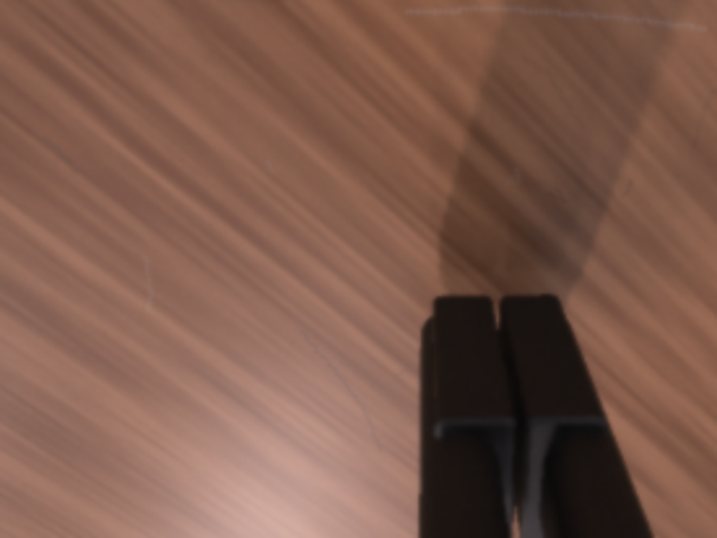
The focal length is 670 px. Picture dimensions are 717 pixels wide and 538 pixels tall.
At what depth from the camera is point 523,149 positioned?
92mm

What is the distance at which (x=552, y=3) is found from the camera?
0.268 ft

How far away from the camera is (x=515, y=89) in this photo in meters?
0.088

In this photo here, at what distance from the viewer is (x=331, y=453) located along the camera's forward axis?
0.120m

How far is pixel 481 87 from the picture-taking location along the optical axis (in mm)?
88

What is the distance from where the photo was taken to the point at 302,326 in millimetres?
108
